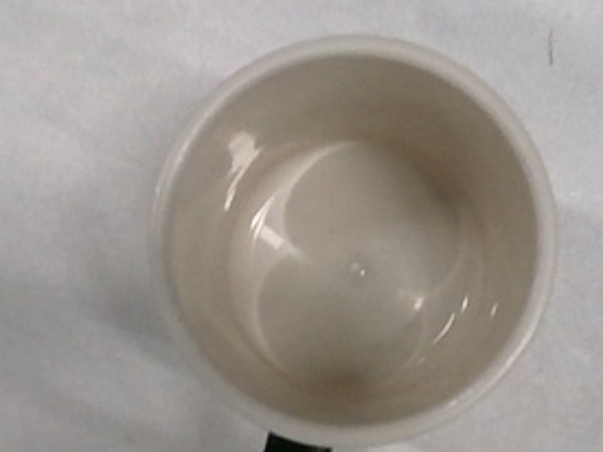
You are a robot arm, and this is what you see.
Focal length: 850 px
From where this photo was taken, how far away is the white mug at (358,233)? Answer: 28.2 centimetres
